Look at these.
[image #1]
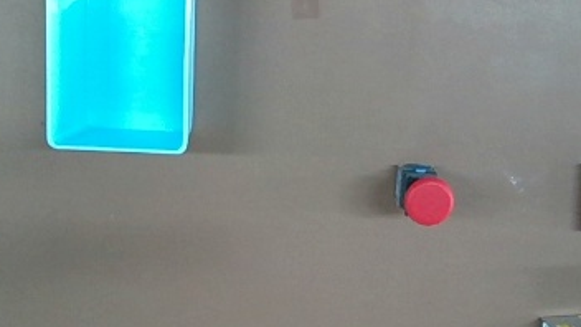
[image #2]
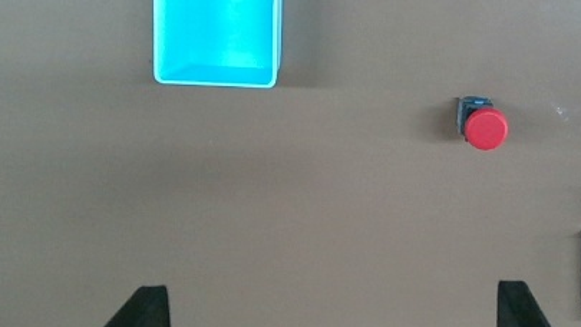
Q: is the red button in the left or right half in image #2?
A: Right.
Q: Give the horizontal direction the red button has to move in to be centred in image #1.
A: Left.
